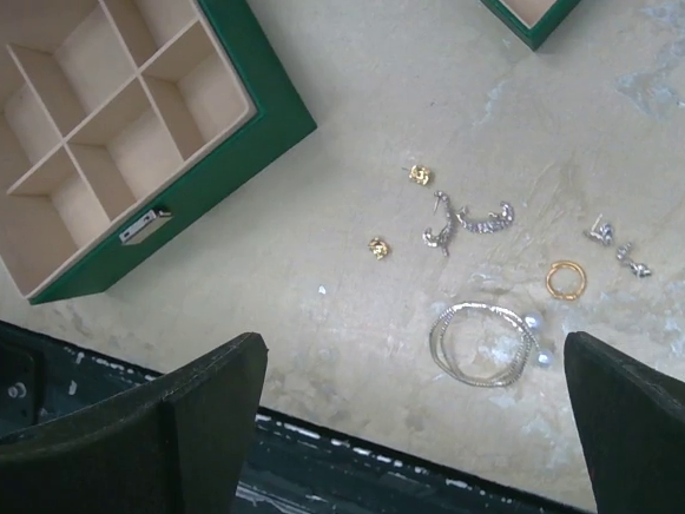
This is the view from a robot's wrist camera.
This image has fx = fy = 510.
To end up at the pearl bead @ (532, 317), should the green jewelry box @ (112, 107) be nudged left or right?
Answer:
right
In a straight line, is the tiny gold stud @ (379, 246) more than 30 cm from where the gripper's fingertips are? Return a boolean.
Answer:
false
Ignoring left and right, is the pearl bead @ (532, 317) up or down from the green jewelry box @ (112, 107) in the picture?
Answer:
down
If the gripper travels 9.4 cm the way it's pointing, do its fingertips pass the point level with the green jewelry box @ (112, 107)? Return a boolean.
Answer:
false
